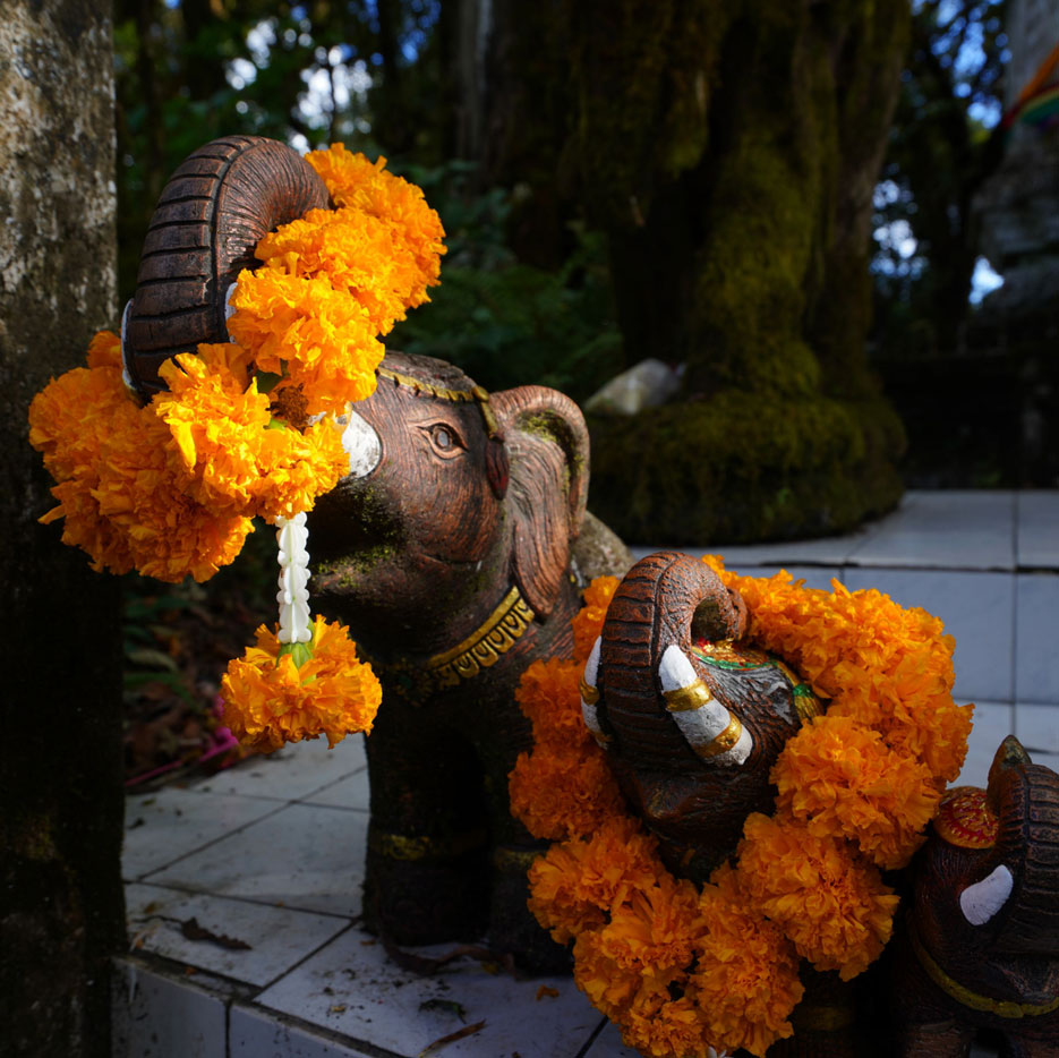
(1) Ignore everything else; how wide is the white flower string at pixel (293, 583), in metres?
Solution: 0.012 m
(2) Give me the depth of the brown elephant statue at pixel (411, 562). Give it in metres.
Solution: 0.648 m
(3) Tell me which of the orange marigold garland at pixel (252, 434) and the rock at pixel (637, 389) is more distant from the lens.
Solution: The rock
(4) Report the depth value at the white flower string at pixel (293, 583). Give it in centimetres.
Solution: 57.6 cm
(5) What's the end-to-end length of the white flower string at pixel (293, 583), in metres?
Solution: 0.058 m
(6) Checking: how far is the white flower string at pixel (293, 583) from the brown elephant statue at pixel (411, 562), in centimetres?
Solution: 8.4 cm
